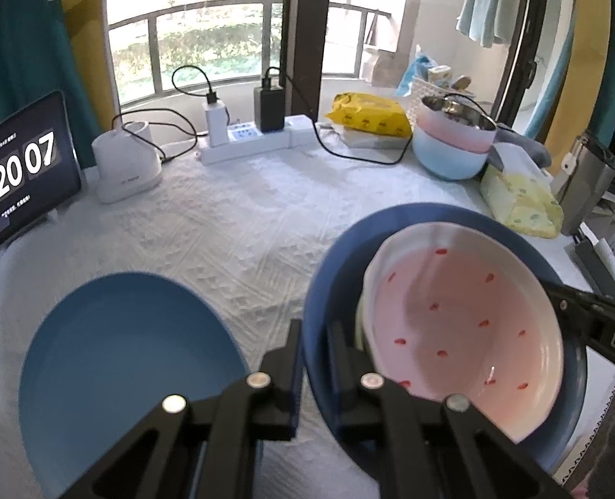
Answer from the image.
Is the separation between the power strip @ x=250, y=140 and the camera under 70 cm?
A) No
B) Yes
B
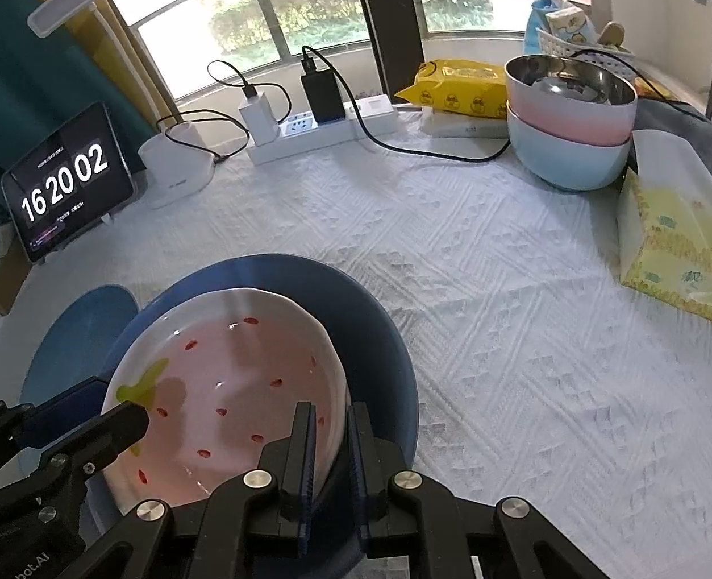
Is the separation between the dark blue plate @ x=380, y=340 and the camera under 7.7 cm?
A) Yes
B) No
B
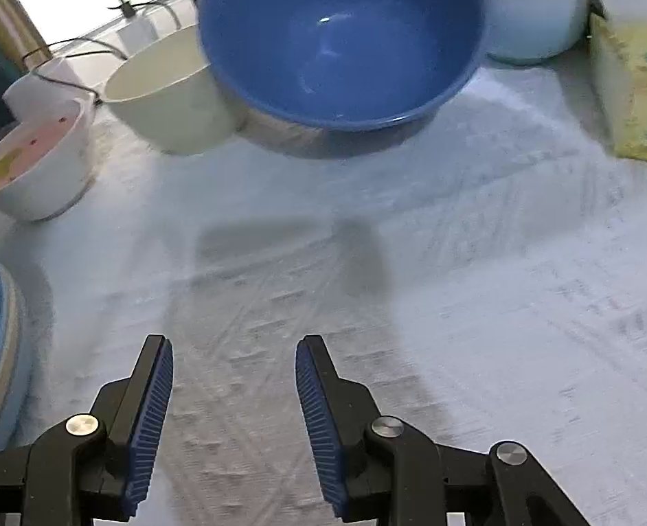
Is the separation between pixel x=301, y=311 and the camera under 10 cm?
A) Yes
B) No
B
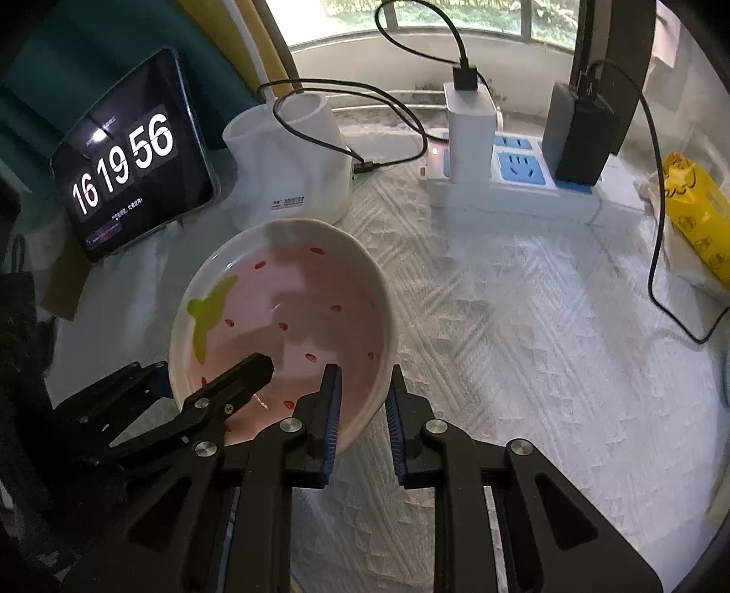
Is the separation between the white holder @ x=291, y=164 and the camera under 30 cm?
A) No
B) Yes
B
